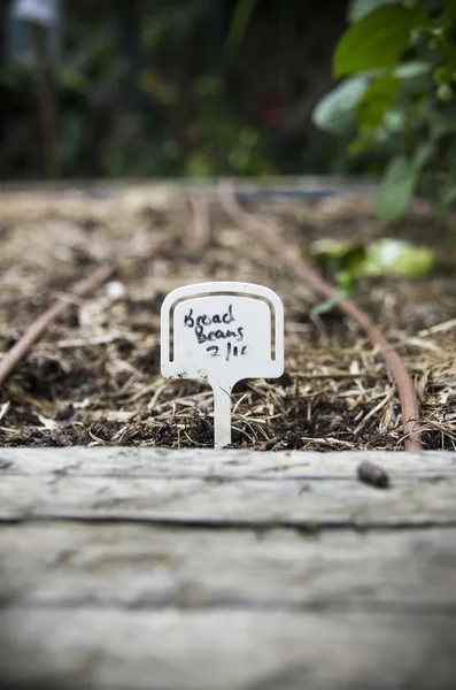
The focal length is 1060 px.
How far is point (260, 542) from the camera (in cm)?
45.8
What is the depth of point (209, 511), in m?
0.471
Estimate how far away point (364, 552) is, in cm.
45.4
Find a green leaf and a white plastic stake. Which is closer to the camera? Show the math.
Green leaf: pixel (397, 259), depth ≈ 85.8 cm
White plastic stake: pixel (222, 339), depth ≈ 53.4 cm
Comparison: 53.4 < 85.8
Closer: white plastic stake
